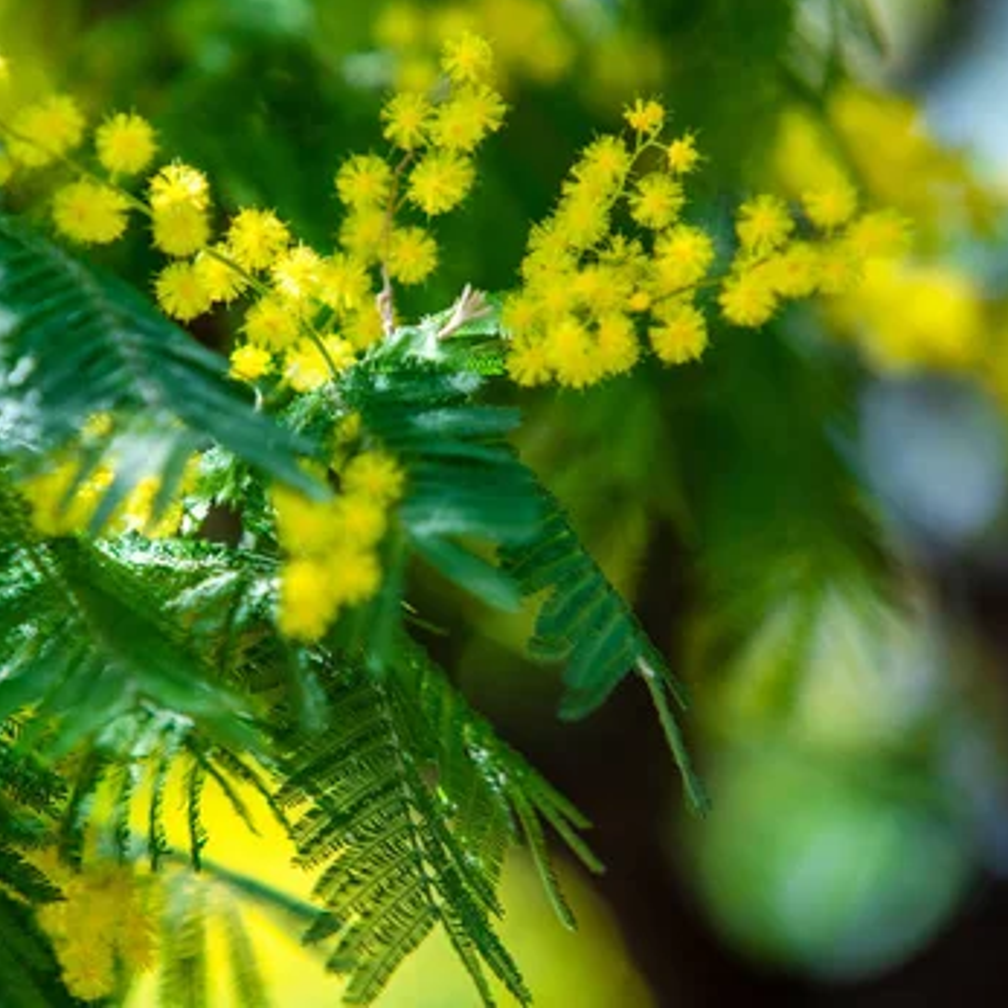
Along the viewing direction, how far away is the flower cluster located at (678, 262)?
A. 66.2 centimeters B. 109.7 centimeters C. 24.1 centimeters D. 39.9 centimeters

D.

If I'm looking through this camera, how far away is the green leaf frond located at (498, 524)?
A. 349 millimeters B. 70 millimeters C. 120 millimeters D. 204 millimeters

A.

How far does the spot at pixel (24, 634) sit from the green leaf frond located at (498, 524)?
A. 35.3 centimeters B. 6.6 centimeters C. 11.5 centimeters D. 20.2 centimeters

B.

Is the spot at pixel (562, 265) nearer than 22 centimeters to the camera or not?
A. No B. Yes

A.

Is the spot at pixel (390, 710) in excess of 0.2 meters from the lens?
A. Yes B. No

A.

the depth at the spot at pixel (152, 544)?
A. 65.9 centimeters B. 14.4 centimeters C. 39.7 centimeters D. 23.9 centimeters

C.

